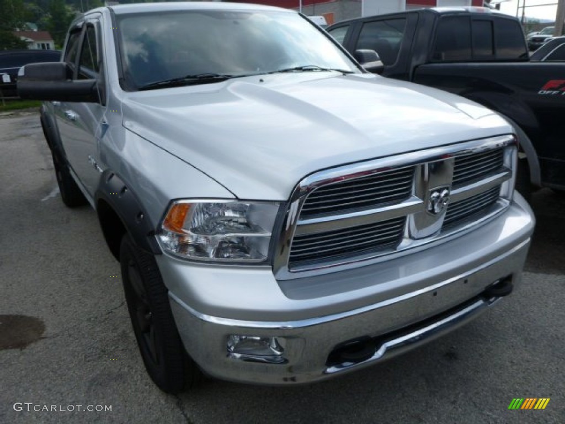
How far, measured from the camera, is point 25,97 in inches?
117

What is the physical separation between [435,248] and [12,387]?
2135 mm

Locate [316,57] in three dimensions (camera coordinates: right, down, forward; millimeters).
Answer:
(235, -1053, 3512)

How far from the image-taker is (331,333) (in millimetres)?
1829

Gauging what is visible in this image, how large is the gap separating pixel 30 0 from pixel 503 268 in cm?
8342

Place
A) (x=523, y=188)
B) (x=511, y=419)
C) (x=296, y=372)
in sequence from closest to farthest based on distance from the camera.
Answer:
(x=296, y=372), (x=511, y=419), (x=523, y=188)

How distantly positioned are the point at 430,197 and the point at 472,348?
1.09 m

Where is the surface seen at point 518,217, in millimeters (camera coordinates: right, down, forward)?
(1156, 28, 2521)

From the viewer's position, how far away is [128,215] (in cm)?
221

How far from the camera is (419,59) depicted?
4.89 meters

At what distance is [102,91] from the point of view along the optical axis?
2.99 metres

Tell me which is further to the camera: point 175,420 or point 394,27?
point 394,27

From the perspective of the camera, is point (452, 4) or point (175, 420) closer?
point (175, 420)

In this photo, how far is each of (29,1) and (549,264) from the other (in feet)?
265

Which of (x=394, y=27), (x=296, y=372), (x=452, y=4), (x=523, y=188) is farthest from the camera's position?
(x=452, y=4)

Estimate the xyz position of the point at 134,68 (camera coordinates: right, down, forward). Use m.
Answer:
(-0.86, -0.83, 2.97)

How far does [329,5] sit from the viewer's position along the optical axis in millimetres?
28672

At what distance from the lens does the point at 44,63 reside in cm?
322

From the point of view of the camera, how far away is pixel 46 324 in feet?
10.3

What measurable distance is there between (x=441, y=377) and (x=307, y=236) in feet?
3.85

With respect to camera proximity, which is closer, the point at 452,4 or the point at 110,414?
the point at 110,414

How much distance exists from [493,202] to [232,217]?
142 cm

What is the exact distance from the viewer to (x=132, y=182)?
229 centimetres
